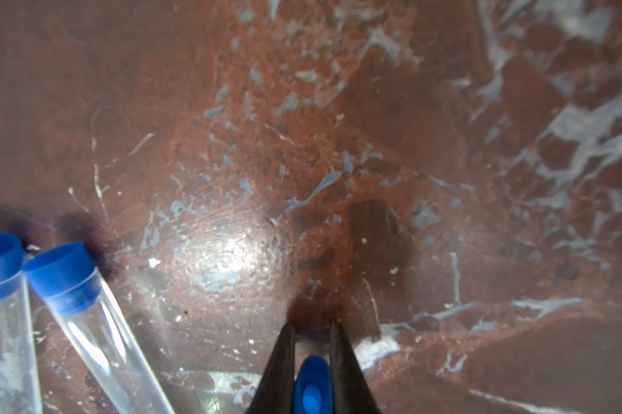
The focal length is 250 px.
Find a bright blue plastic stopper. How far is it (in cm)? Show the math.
Position in the image: (63, 279)
Edge pixels: (49, 251), (81, 311)
Size in the image = √((81 − 49)² + (311 − 251)²) = 68 px
Real size ≈ 2.2 cm
Depth = focal length × real size ÷ size in the image = 250 × 2.2 ÷ 68 = 8.1 cm
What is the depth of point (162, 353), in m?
0.108
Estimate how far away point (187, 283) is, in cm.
9.3
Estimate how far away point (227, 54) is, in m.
0.064
